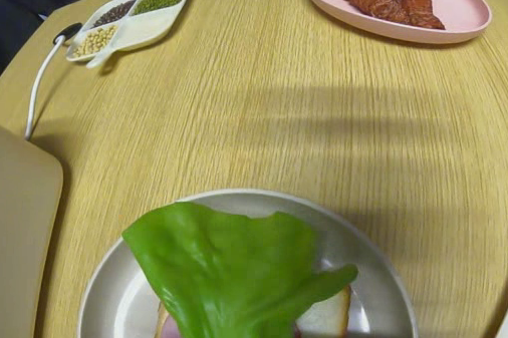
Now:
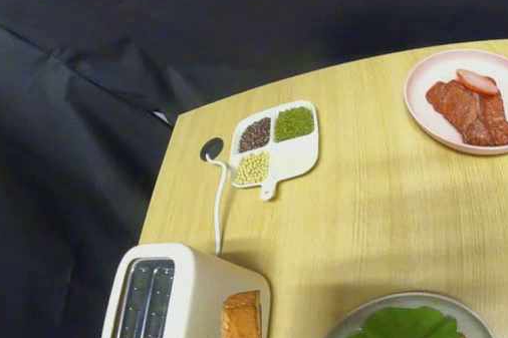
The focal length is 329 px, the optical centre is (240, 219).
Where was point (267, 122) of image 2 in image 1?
[132, 2]
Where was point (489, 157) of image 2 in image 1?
[404, 45]
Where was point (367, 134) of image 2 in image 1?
[245, 11]
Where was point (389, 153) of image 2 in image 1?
[266, 29]
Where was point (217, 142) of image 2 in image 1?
[76, 26]
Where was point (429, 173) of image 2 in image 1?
[315, 49]
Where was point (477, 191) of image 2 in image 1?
[382, 76]
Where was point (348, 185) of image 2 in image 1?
[202, 57]
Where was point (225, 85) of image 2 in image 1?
out of view
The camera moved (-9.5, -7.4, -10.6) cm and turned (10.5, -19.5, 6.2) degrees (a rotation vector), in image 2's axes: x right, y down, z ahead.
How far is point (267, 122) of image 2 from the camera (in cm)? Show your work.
In image 1: (132, 2)
Lens distortion: too large to triangulate
Estimated depth ≈ 54.2 cm
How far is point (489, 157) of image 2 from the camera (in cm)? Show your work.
In image 1: (404, 45)
Lens distortion: too large to triangulate
Estimated depth ≈ 30.9 cm
